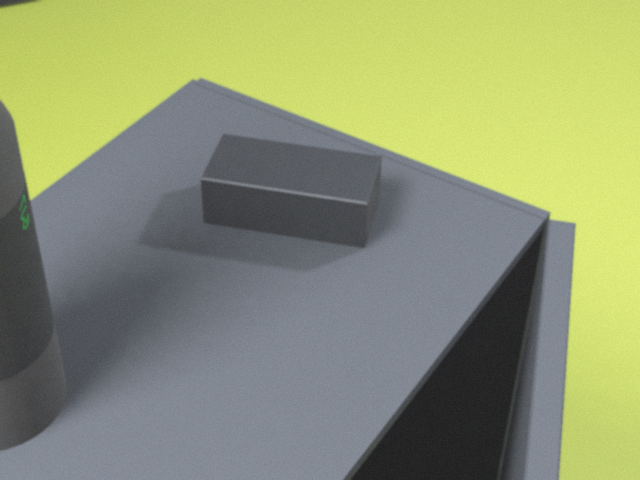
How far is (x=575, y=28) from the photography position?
1.791 meters

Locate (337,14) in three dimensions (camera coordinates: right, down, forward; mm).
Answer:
(28, -358, 1814)

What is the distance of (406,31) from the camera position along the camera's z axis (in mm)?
1778

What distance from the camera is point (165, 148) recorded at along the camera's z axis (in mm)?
629

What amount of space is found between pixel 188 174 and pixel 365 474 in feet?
0.951

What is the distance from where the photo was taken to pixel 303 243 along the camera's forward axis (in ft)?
1.873

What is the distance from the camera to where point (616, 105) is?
64.24 inches

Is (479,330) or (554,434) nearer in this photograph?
(554,434)

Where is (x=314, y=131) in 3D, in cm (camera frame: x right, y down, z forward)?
(-0.3, -6.1, 64.3)

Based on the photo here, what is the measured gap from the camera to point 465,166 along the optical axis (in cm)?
151.9

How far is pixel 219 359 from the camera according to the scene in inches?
20.12

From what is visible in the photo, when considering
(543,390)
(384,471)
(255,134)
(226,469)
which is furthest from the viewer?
(384,471)

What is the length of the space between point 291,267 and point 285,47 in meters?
1.220

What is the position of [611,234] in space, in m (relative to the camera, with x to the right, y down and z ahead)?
(0.362, -0.007, 1.418)

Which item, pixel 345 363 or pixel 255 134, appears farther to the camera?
pixel 255 134

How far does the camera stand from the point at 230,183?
560 mm

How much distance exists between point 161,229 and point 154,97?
1.084 meters

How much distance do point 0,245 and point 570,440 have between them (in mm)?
872

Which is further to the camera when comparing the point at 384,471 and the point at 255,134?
the point at 384,471

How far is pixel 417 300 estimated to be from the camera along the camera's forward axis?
54.1 cm

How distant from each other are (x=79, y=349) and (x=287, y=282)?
10.3cm

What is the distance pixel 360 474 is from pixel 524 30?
114.1 cm

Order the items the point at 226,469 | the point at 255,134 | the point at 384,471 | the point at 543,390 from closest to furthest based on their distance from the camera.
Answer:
the point at 226,469
the point at 543,390
the point at 255,134
the point at 384,471
